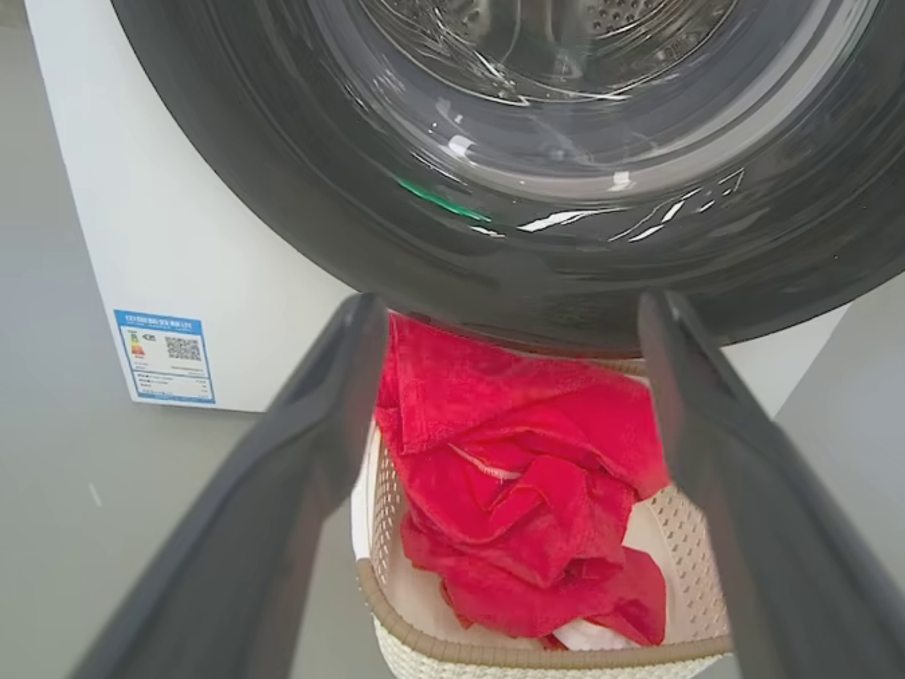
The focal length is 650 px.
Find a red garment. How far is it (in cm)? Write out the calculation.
Position in the image: (520, 436)
Edge pixels: (398, 473), (659, 489)
Span in pixels = √((659 − 398)² + (489 − 473)²) = 261 px
True span ≈ 20.0 cm
Distance from the camera = focal length × true span / span in pixels = 650 × 20.0 / 261 = 49.8 cm
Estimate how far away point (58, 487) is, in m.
0.492
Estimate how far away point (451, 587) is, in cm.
48.1
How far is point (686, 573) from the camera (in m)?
0.530
